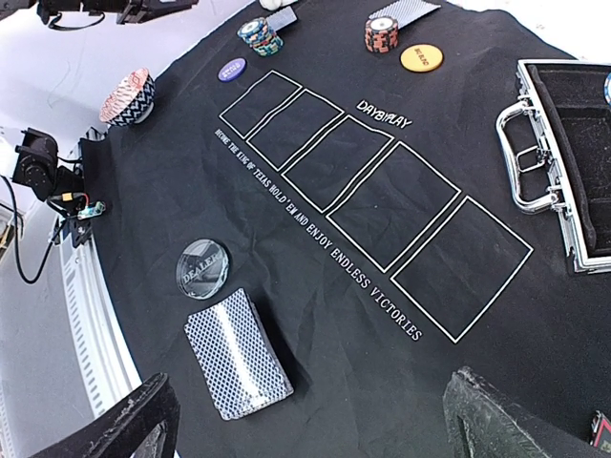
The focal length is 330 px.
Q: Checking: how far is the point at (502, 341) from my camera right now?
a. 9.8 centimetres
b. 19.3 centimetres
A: b
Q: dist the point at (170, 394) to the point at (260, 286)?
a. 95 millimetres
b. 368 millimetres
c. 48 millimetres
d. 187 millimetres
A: d
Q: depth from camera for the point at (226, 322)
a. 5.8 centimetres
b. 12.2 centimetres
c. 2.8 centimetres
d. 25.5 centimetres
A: d
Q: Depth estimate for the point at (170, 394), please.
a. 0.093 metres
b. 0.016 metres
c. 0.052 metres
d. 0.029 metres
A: a
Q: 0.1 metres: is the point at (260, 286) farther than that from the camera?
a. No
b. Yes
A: b
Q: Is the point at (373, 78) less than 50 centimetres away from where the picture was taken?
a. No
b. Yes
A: b
